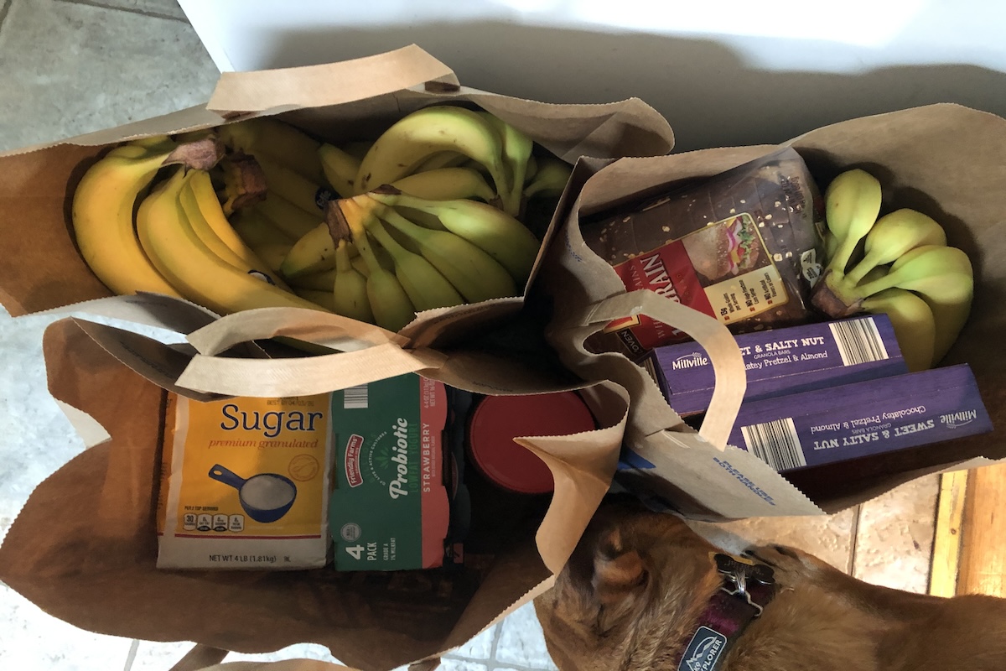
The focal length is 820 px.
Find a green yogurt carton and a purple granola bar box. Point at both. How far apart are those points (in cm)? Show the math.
Green yogurt carton: pixel (391, 475), depth: about 63.6 cm
Purple granola bar box: pixel (783, 360), depth: about 55.9 cm
Difference across the image: about 29.2 cm
Depth difference = 63.6 - 55.9 = 7.7 cm
Total distance = sqrt(difference across the image^2 + depth difference^2) = sqrt(29.2^2 + 7.7^2) = 30.2 cm
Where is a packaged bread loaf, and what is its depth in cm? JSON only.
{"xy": [718, 251], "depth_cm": 58.6}
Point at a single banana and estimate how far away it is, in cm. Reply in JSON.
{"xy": [199, 258], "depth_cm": 57.3}
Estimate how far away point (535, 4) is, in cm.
56.1
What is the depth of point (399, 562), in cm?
63.0
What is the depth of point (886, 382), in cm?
55.6
